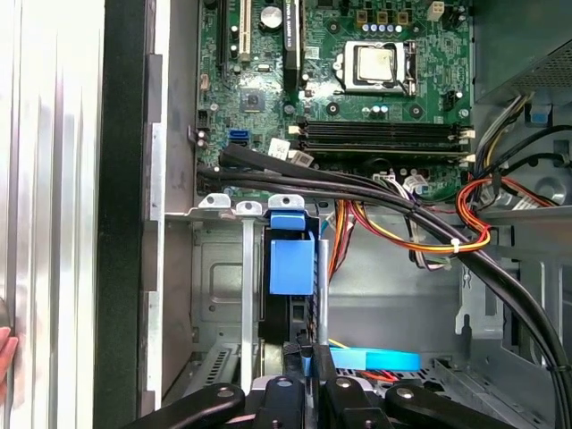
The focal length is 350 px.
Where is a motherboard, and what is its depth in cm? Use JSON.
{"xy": [346, 85], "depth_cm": 31.4}
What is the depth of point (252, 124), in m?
0.32
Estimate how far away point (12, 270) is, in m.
0.32
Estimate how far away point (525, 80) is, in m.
0.28
